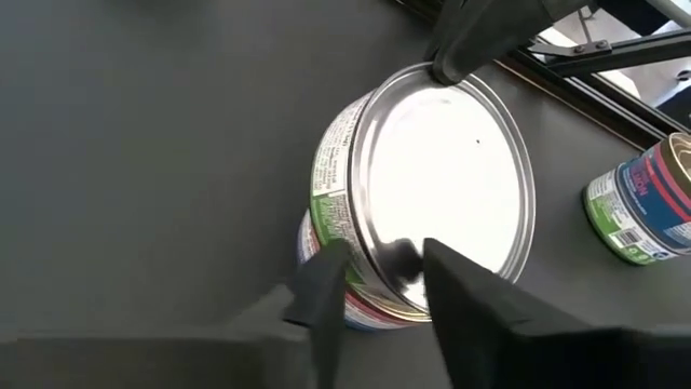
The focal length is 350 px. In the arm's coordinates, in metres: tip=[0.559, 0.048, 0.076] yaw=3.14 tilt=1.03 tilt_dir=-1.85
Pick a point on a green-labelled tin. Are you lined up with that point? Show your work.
Green-labelled tin: pixel (443, 205)
Going straight down, the gripper lands at: (380, 259)
Error right in the image ≈ 0.021 m
Error up in the image ≈ 0.020 m
Image right, in the arm's axes = (cos(yaw), sin(yaw)) = (cos(3.14), sin(3.14)) = (-1.000, 0.002)
Image up, in the arm's axes = (-sin(yaw), cos(yaw)) = (-0.002, -1.000)
Move = error right · image right + error up · image up = 0.021 · (-1.000, 0.002) + 0.020 · (-0.002, -1.000) = (-0.021, -0.020) m
Goal = tip + move = (0.559, 0.048) + (-0.021, -0.020) = (0.538, 0.028) m
Length of the move = √((-0.021)² + (-0.020)²) = 0.029 m
Lined up (within 0.02 m)? 0.029 ≥ 0.02, so no
